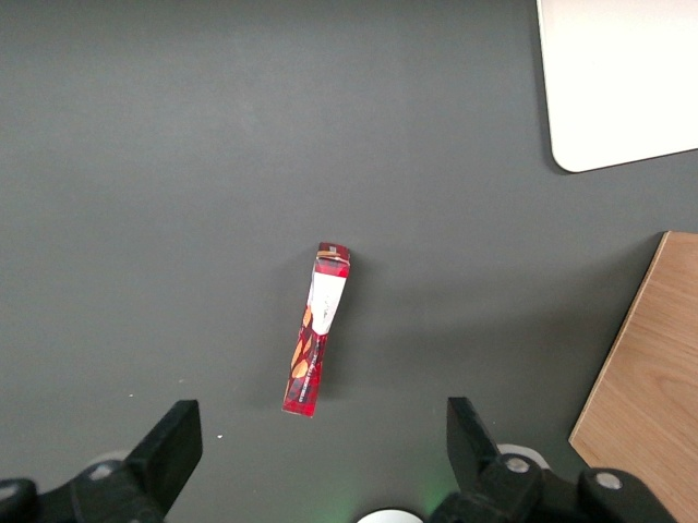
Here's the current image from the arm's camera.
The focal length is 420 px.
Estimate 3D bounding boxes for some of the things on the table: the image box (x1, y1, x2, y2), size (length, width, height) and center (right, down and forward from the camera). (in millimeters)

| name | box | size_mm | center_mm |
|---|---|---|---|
| red snack box | [282, 242, 350, 417] | [205, 42, 114] | [-41, 80, 558] |

